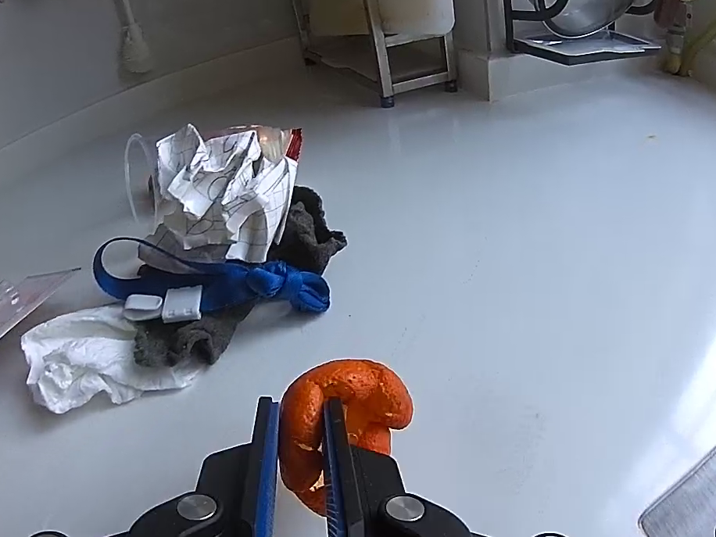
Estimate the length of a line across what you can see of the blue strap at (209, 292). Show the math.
Actual size: about 2.3 cm
Edge pixels: (206, 312), (214, 262)
Size in the image = sqrt((214 - 206)^2 + (312 - 262)^2) = 51 px
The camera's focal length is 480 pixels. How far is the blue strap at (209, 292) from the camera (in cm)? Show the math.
Distance from the camera = focal length * actual size / size in the image = 480 * 2.3 / 51 = 21.6 cm
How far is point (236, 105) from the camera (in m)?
0.49
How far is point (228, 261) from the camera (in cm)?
21.6
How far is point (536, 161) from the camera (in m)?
0.29
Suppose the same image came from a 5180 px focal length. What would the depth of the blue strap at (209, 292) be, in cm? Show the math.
Distance from the camera = focal length * actual size / size in the image = 5180 * 2.3 / 51 = 233.6 cm
